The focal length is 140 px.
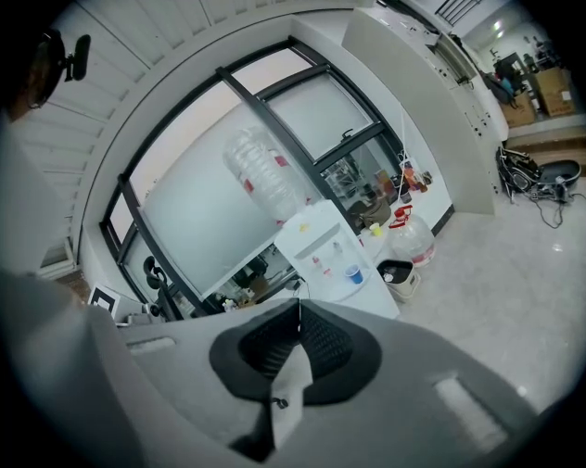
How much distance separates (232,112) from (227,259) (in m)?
1.418

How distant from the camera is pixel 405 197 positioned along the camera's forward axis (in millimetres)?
957

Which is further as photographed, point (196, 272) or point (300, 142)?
point (196, 272)

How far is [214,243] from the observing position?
123.5cm

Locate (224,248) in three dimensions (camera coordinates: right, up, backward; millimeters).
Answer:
(-640, -141, -1248)

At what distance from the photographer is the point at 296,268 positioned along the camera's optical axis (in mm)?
608

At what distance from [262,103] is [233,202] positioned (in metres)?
0.950

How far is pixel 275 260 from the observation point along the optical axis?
4.552 ft

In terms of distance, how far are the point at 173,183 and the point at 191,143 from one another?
444 mm

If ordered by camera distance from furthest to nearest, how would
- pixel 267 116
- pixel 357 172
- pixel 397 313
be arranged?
pixel 357 172
pixel 267 116
pixel 397 313

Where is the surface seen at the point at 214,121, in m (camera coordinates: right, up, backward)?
(-0.767, 1.080, -1.037)

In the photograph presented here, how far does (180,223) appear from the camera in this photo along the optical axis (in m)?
1.196

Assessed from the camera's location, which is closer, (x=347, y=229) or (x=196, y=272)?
(x=347, y=229)

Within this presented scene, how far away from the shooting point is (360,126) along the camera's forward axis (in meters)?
1.085

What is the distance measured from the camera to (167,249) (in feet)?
4.082

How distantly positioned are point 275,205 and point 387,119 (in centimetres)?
141.2

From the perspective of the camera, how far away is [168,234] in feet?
3.981

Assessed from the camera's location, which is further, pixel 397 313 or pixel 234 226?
pixel 234 226

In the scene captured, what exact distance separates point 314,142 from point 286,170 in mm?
774

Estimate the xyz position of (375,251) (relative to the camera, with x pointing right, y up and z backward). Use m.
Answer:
(0.594, -0.131, -0.928)

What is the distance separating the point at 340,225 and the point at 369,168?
1133 millimetres

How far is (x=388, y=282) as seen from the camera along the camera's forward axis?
79.9 cm

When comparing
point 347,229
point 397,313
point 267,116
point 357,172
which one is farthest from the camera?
point 357,172
